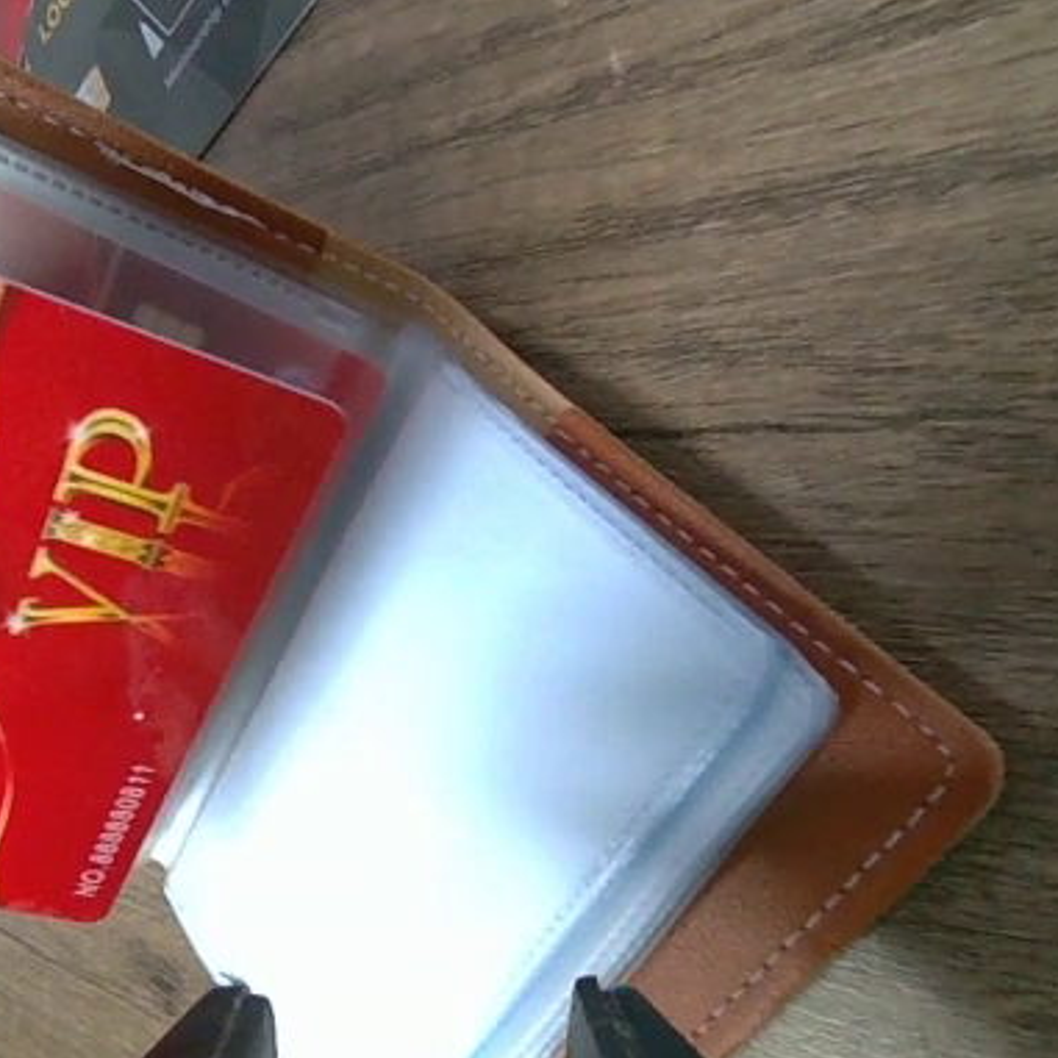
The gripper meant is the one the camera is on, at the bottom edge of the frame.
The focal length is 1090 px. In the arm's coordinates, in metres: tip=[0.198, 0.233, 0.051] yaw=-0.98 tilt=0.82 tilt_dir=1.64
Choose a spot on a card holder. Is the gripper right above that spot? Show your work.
Card holder: pixel (881, 773)
Spot straight below the gripper: (609, 965)
Offset right in the picture ≈ 0.026 m
Offset up in the picture ≈ 0.023 m
Picture right, in the arm's axes = (cos(yaw), sin(yaw)) = (cos(-0.98), sin(-0.98)) = (0.557, -0.830)
Picture up, in the arm's axes = (-sin(yaw), cos(yaw)) = (0.830, 0.557)
Move = offset right * picture right + offset up * picture up = 0.026 * (0.557, -0.830) + 0.023 * (0.830, 0.557) = (0.034, -0.009) m
Goal = tip + move = (0.198, 0.233) + (0.034, -0.009) = (0.232, 0.224) m
Length of the move = sqrt(0.034^2 + (-0.009)^2) = 0.035 m
Lined up (within 0.02 m)? 0.035 >= 0.02, so no
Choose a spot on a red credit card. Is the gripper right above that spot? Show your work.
Red credit card: pixel (115, 487)
Spot straight below the gripper: (609, 965)
Offset right in the picture ≈ -0.033 m
Offset up in the picture ≈ 0.051 m
Picture right, in the arm's axes = (cos(yaw), sin(yaw)) = (cos(-0.98), sin(-0.98)) = (0.557, -0.830)
Picture up, in the arm's axes = (-sin(yaw), cos(yaw)) = (0.830, 0.557)
Move = offset right * picture right + offset up * picture up = -0.033 * (0.557, -0.830) + 0.051 * (0.830, 0.557) = (0.024, 0.056) m
Goal = tip + move = (0.198, 0.233) + (0.024, 0.056) = (0.222, 0.289) m
Length of the move = sqrt(0.024^2 + 0.056^2) = 0.061 m
Lined up (within 0.02 m)? 0.061 >= 0.02, so no
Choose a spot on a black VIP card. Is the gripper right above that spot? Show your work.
Black VIP card: pixel (176, 62)
Spot straight below the gripper: (609, 965)
Offset right in the picture ≈ -0.082 m
Offset up in the picture ≈ 0.122 m
Picture right, in the arm's axes = (cos(yaw), sin(yaw)) = (cos(-0.98), sin(-0.98)) = (0.557, -0.830)
Picture up, in the arm's axes = (-sin(yaw), cos(yaw)) = (0.830, 0.557)
Move = offset right * picture right + offset up * picture up = -0.082 * (0.557, -0.830) + 0.122 * (0.830, 0.557) = (0.056, 0.136) m
Goal = tip + move = (0.198, 0.233) + (0.056, 0.136) = (0.254, 0.369) m
Length of the move = sqrt(0.056^2 + 0.136^2) = 0.147 m
Lined up (within 0.02 m)? 0.147 >= 0.02, so no
